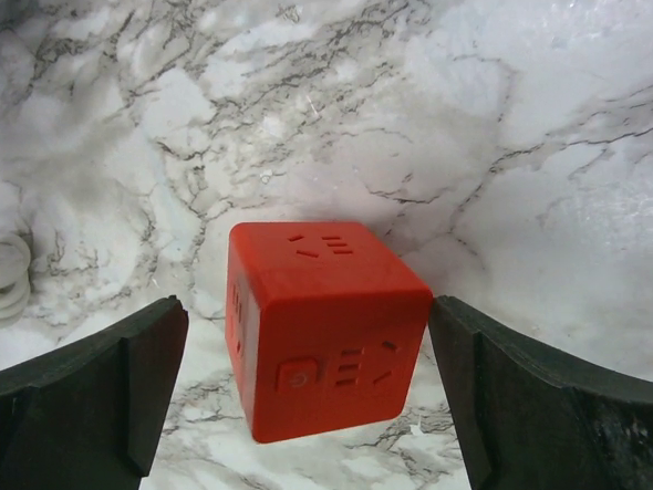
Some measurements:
> Please tell me the depth of the red cube at (x=322, y=327) as seen from the camera.
0.130 meters
> Distance, the red cube at (x=322, y=327) to pixel (x=334, y=159)?
0.085 meters
> What's the straight distance from pixel (x=219, y=166) over to pixel (x=27, y=435)?
0.155 meters
> how far away is pixel (x=572, y=40) from the camera in this shot
0.144 meters
> Depth reading at pixel (x=619, y=284)?
0.163 meters
